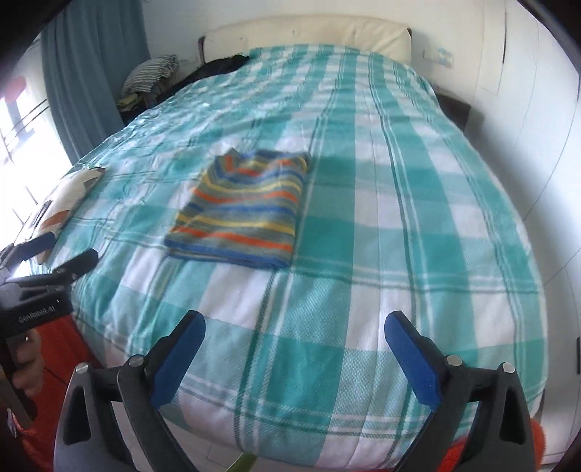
The surface at (297, 378) is at a depth of 19.8 cm.
The estimated depth of the surface at (174, 251) from the camera is 29.4 cm.
The offset in depth of the surface at (193, 95) relative to the surface at (249, 390) is 86.1 cm.
Out of the surface at (362, 142) and the surface at (206, 427), closest to the camera is the surface at (206, 427).
